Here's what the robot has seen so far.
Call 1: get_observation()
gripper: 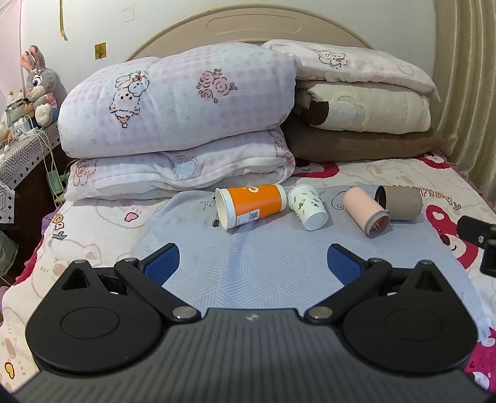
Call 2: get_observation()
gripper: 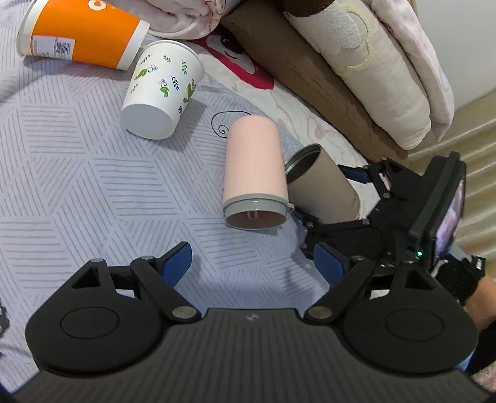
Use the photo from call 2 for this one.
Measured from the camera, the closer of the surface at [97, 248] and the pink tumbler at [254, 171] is the surface at [97, 248].
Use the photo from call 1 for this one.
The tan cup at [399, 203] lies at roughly 16.6 inches from the camera.
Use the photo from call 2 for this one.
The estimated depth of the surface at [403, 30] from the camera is 11.6 inches.
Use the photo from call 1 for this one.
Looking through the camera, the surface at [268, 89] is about 18.7 inches away.
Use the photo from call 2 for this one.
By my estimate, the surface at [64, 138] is 5.8 inches from the camera.
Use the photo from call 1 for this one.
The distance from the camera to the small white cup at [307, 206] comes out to 17.6 inches.
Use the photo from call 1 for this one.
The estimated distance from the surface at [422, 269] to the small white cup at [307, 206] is 14.7 inches.
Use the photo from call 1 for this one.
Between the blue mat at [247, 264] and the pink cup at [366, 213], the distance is 9.8 inches.
